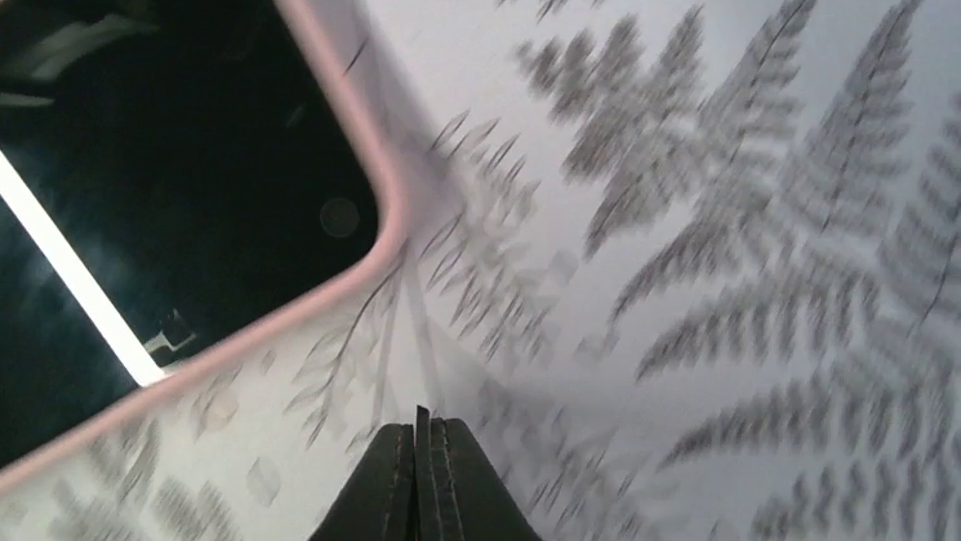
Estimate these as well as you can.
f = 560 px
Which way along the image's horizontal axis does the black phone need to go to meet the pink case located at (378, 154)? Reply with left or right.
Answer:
Right.
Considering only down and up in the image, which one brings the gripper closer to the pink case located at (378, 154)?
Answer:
Up.
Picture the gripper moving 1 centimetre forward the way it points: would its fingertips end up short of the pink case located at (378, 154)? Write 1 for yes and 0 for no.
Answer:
1
